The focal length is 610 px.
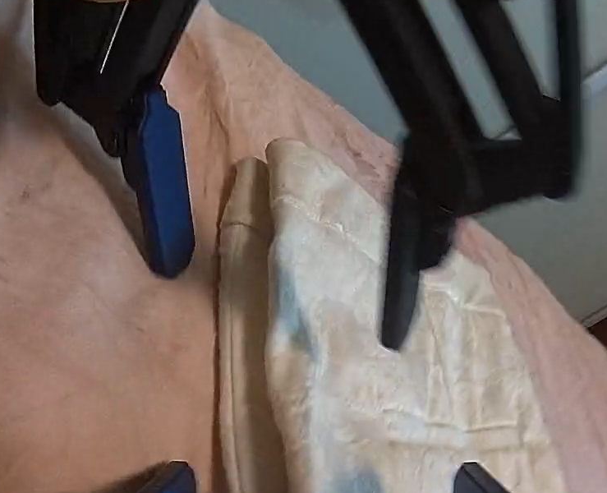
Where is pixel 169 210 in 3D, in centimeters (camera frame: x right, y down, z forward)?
(-4.0, -1.1, 18.3)

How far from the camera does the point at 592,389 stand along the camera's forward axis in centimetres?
55.3

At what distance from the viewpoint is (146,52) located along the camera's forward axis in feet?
0.591

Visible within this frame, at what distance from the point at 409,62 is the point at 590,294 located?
5.039 ft

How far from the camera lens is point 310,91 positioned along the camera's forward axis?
0.360 meters

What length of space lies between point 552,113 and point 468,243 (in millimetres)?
328

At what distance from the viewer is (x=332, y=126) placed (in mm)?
352

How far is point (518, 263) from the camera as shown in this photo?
1.787ft

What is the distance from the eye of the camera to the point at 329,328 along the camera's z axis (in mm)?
204

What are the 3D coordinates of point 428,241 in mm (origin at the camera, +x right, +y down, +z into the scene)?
(30, -2, 145)

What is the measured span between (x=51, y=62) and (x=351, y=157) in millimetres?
200

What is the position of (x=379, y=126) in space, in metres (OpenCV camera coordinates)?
(0.112, -0.182, 0.916)

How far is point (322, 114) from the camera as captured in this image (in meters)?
0.353

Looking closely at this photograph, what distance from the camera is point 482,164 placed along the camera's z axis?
5.06 inches

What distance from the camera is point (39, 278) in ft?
0.483
